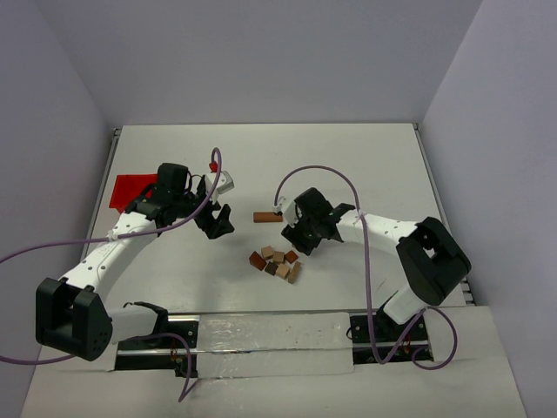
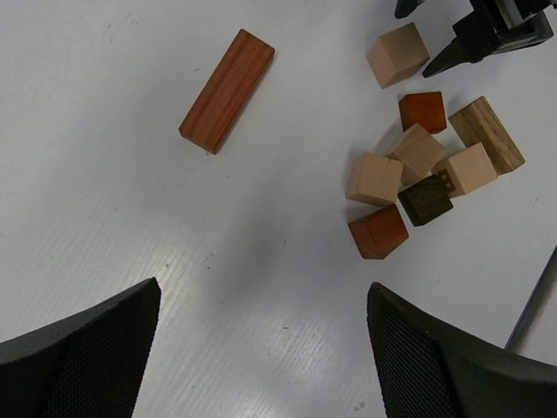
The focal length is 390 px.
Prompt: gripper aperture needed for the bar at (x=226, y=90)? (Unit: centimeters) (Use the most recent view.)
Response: About 3.1 cm

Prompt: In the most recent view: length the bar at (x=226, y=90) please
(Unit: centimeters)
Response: About 9.1 cm

